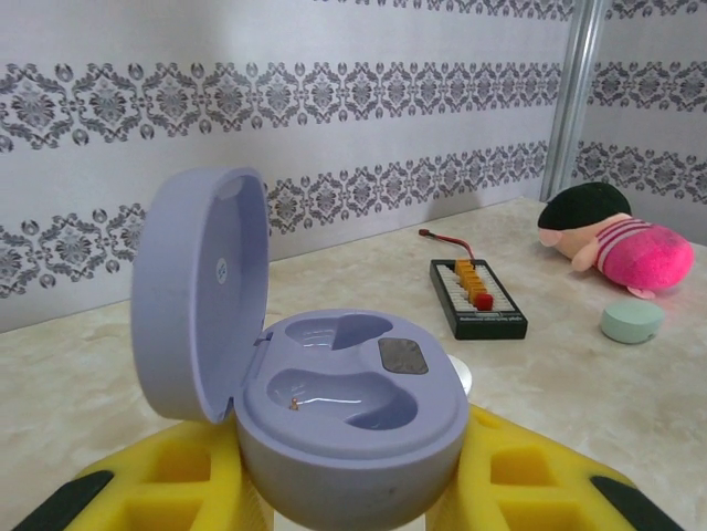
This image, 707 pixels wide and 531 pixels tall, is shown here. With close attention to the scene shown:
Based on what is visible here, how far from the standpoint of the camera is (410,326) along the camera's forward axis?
0.10 m

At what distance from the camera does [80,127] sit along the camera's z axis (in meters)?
0.40

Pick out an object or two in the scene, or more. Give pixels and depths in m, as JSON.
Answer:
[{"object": "lavender charging case", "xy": [333, 399], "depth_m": 0.078}]

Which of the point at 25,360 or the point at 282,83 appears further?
the point at 282,83

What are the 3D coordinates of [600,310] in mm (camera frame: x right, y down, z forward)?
(269, 43, 456)

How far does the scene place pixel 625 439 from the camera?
298mm

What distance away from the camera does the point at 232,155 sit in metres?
0.49

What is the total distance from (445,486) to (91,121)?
1.505 ft

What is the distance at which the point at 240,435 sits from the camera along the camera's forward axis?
6.7 centimetres

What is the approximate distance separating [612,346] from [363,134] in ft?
1.26

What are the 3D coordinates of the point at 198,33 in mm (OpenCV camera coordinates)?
(-148, -235, 431)

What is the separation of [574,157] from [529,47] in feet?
0.77

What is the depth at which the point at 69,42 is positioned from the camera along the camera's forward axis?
0.38 meters

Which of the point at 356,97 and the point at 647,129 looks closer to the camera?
the point at 356,97

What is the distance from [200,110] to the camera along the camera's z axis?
45.7cm

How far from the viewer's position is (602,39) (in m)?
0.74

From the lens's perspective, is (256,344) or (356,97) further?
(356,97)

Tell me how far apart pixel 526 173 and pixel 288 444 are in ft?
2.84
